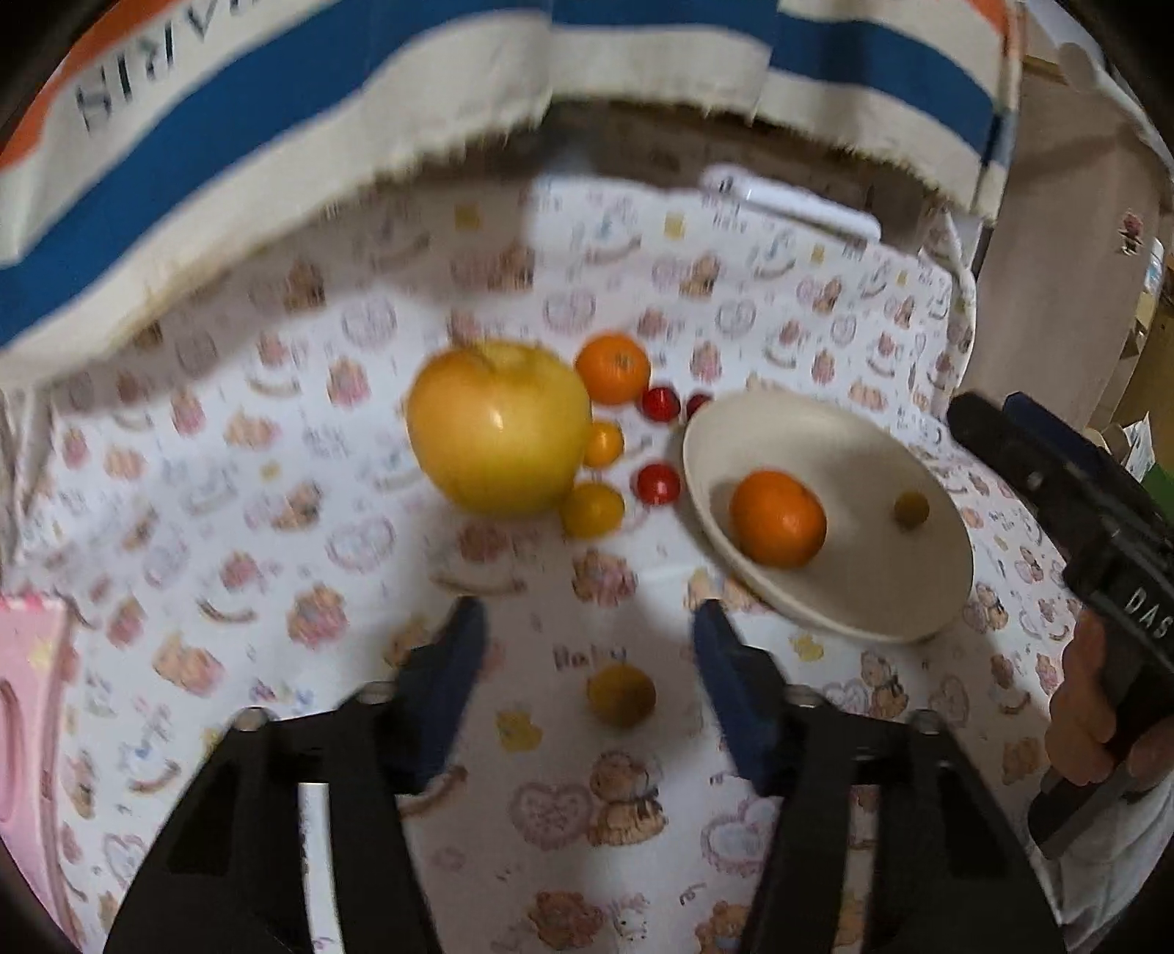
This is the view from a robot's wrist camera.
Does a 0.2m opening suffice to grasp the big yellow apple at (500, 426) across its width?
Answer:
yes
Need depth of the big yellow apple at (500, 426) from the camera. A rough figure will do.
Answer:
18cm
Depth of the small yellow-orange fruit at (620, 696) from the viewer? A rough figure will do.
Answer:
15cm
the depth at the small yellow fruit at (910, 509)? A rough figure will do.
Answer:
23cm
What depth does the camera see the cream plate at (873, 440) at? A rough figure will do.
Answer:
27cm
